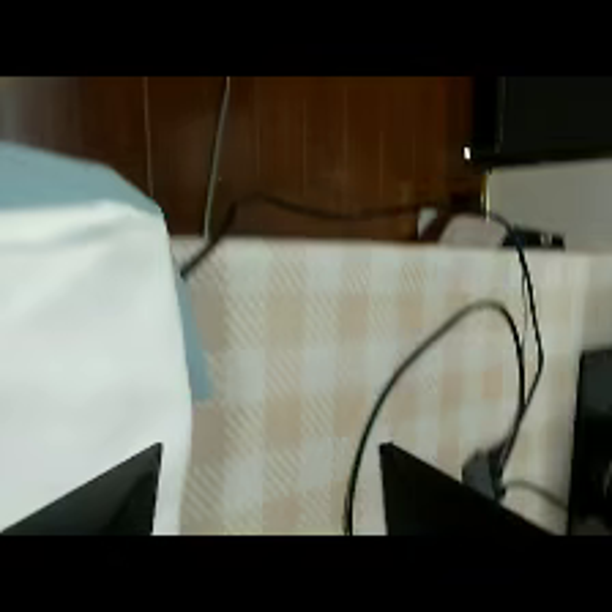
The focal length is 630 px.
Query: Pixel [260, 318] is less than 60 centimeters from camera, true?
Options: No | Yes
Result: Yes
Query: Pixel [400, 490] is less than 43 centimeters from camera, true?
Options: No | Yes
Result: Yes
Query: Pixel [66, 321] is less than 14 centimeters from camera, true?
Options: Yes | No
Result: No
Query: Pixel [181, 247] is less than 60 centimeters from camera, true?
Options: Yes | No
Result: Yes
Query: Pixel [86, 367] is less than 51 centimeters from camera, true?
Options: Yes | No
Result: Yes
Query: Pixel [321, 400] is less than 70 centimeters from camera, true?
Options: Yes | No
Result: Yes
